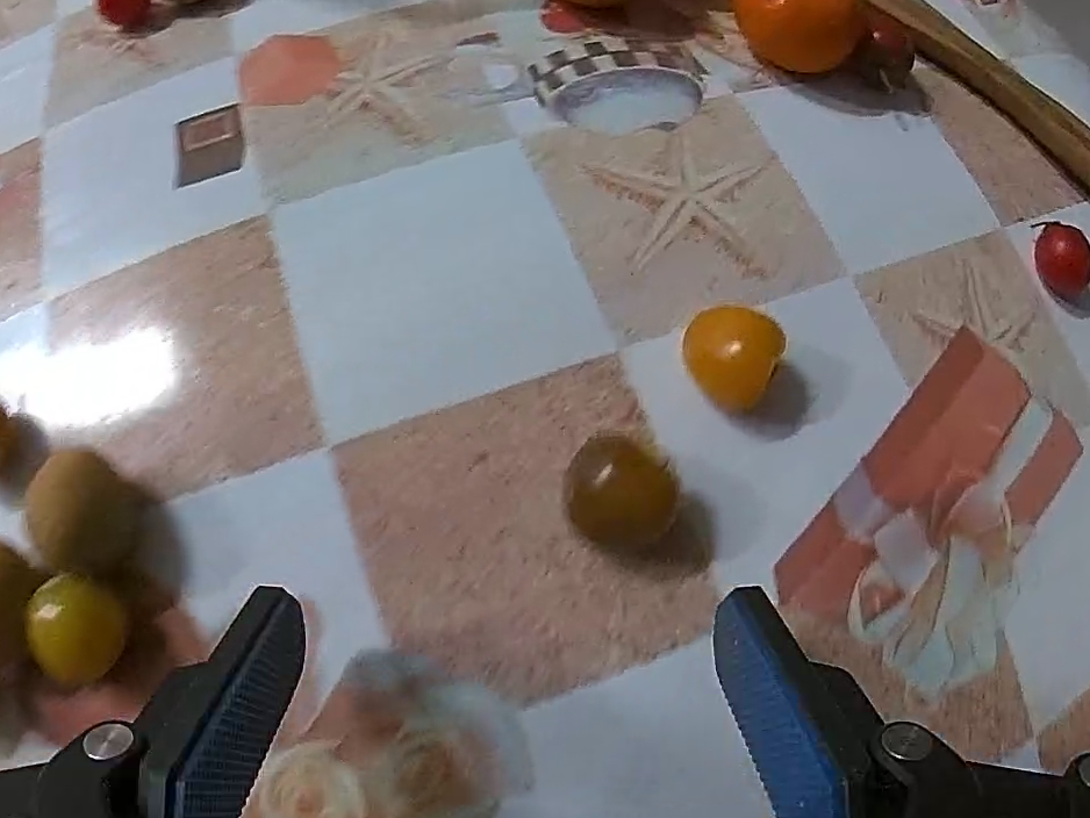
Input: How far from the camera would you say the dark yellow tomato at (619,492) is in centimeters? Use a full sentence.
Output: Seen from the camera, the dark yellow tomato at (619,492) lies at a depth of 12.8 cm.
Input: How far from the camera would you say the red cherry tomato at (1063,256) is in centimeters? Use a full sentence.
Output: Seen from the camera, the red cherry tomato at (1063,256) lies at a depth of 15.6 cm.
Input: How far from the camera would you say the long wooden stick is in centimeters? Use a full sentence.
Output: Seen from the camera, the long wooden stick lies at a depth of 18.4 cm.
